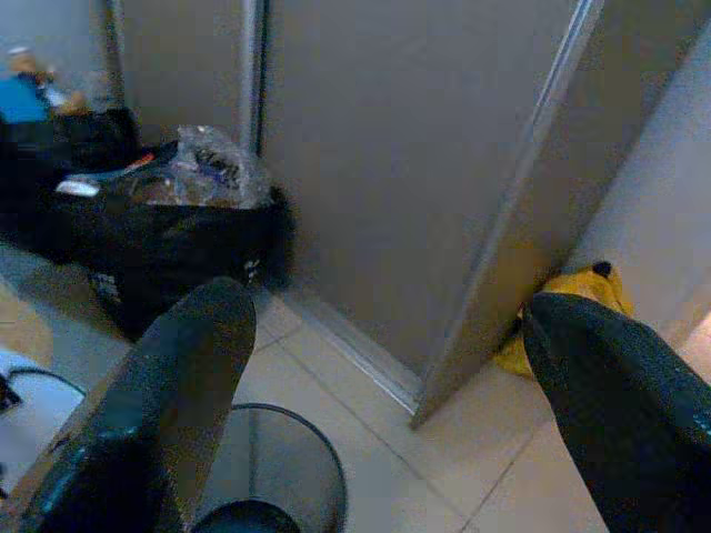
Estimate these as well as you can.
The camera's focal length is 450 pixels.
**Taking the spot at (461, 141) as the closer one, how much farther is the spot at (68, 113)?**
393mm

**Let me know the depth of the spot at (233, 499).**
670mm

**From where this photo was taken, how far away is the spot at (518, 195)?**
620mm

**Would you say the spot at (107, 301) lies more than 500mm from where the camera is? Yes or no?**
yes

